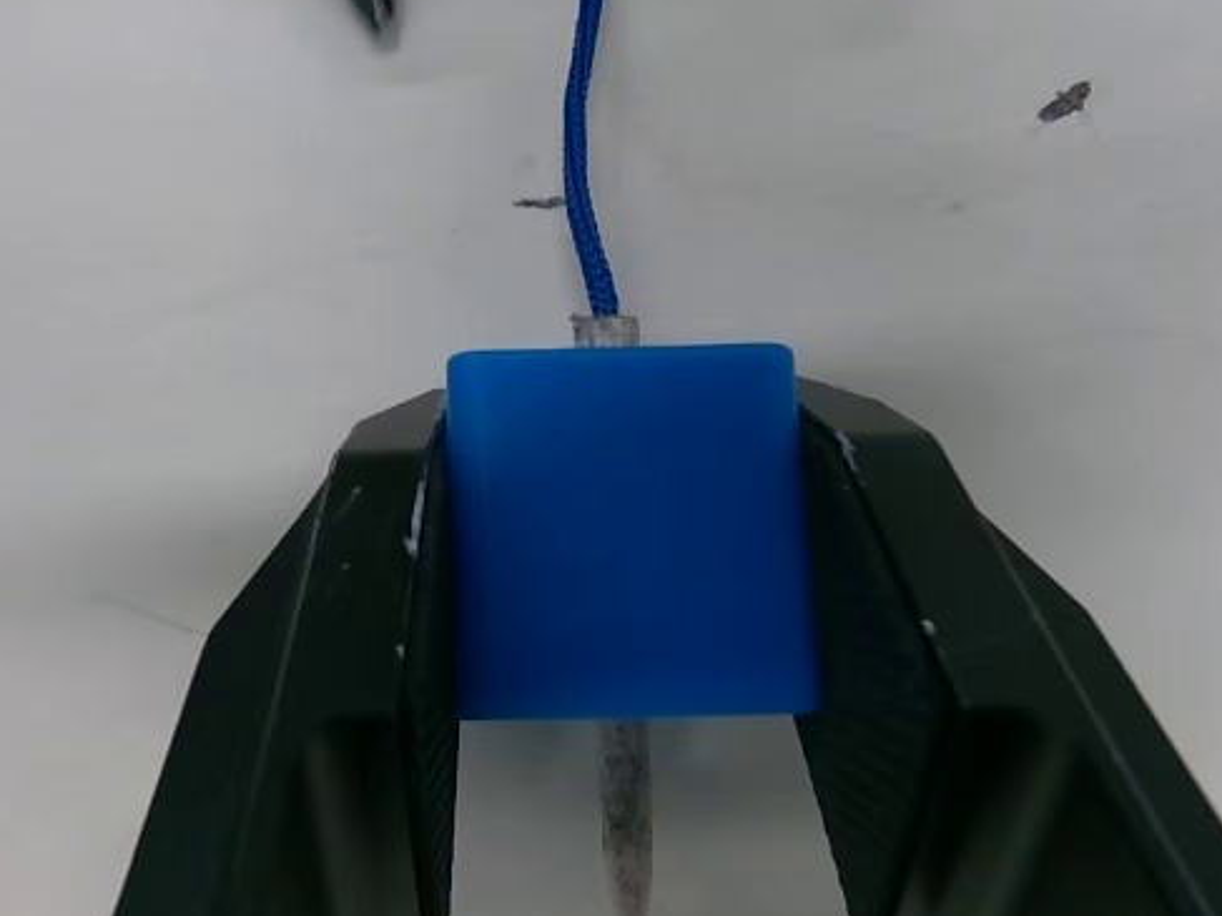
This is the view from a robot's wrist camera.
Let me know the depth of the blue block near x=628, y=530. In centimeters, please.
About 7.9 cm.
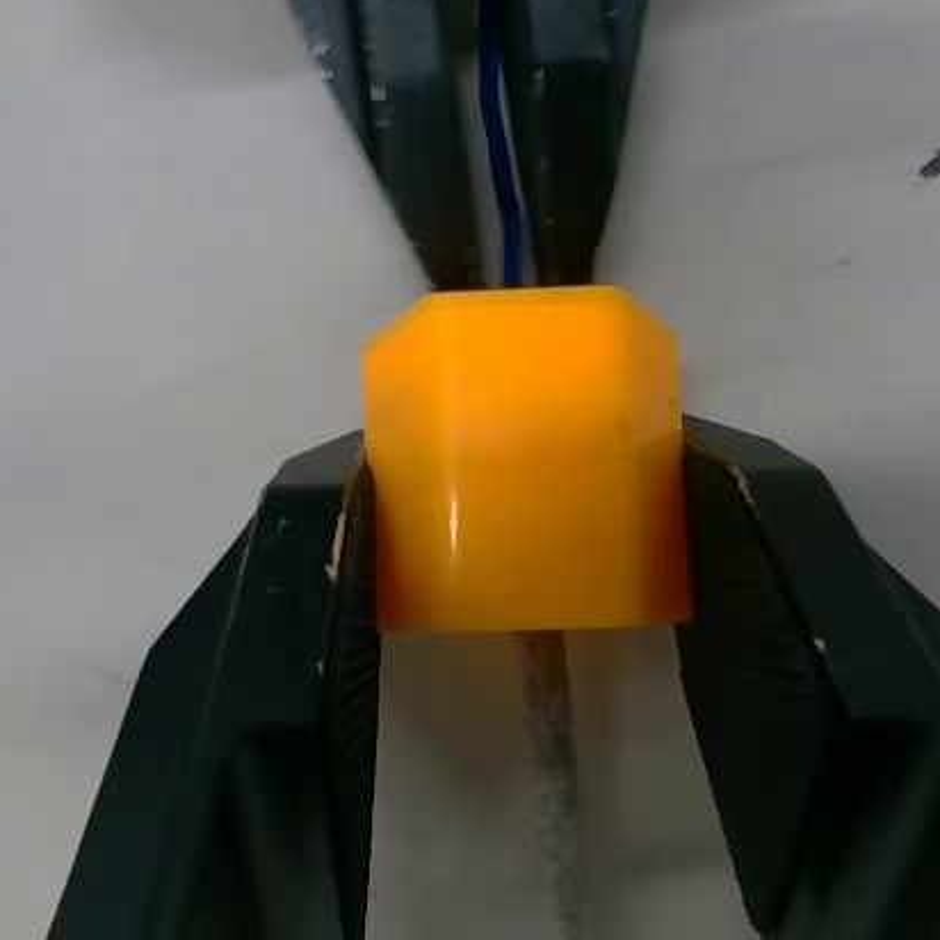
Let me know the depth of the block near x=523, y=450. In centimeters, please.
About 7.8 cm.
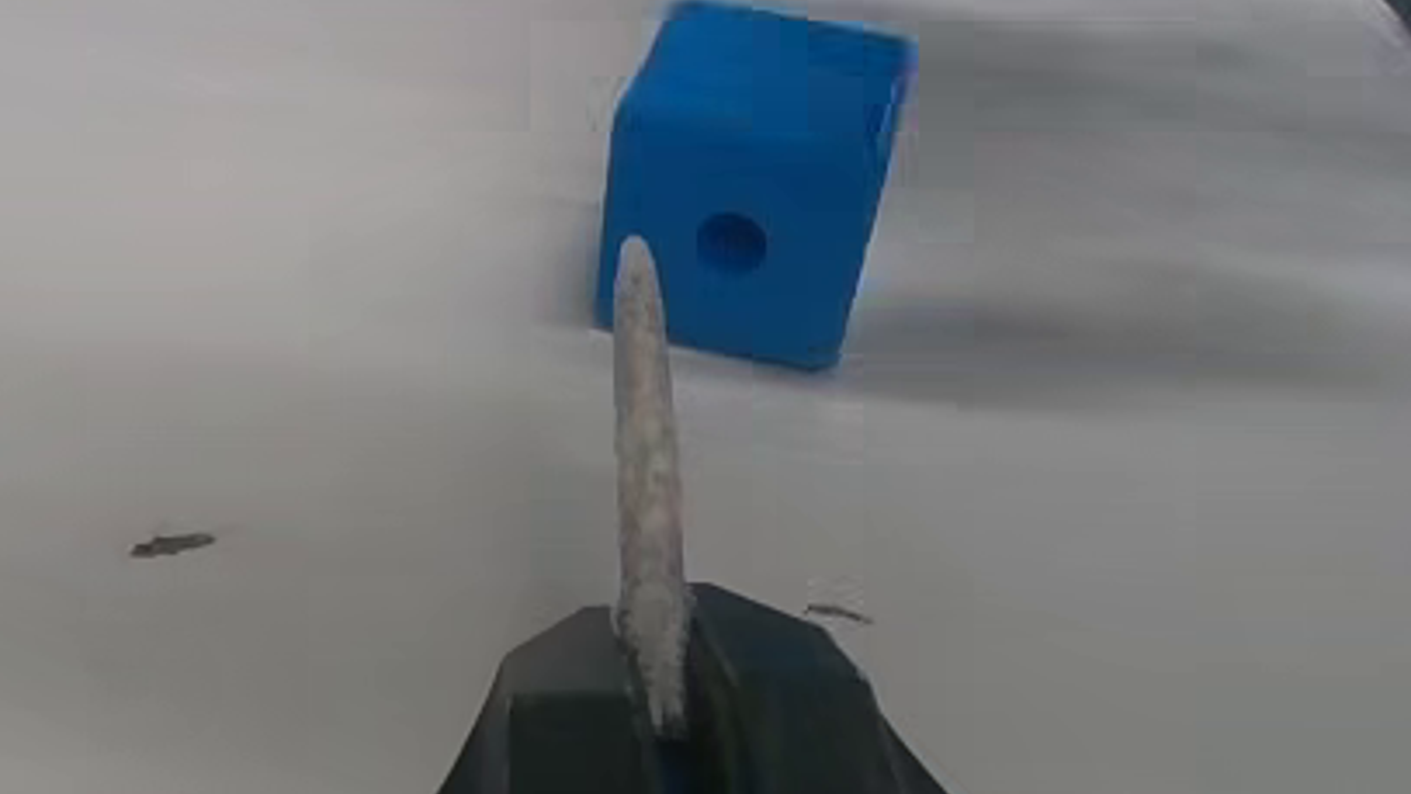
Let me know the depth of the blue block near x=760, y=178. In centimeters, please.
About 14.1 cm.
